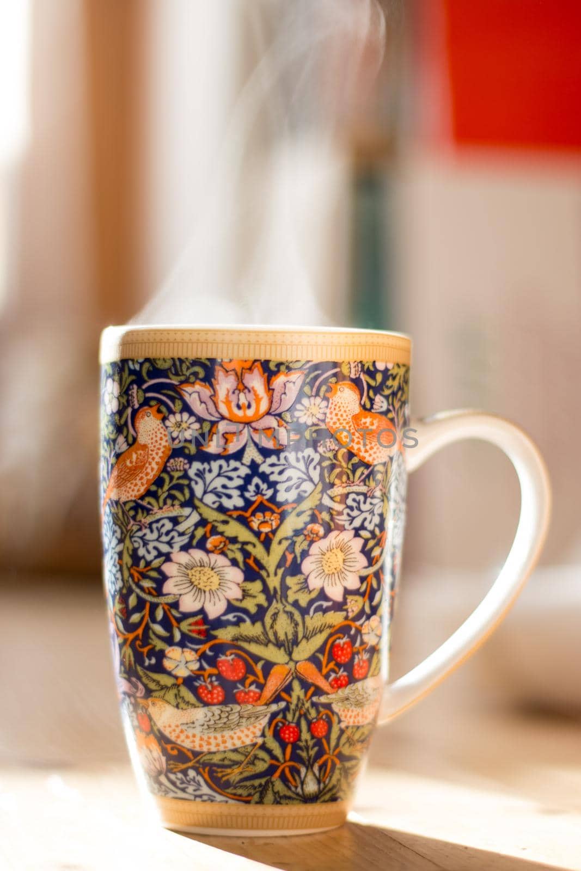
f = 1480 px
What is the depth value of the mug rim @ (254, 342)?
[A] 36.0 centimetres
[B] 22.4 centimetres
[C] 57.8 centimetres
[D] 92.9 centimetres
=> A
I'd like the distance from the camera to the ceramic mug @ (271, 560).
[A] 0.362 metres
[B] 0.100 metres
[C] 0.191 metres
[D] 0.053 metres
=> A
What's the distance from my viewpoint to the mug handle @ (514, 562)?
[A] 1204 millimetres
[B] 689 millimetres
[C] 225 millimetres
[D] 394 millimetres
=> D
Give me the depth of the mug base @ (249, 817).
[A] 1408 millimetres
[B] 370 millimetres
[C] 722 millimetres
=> B
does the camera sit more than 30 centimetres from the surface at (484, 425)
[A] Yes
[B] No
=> A
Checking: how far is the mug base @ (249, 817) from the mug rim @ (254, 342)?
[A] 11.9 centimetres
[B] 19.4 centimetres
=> A
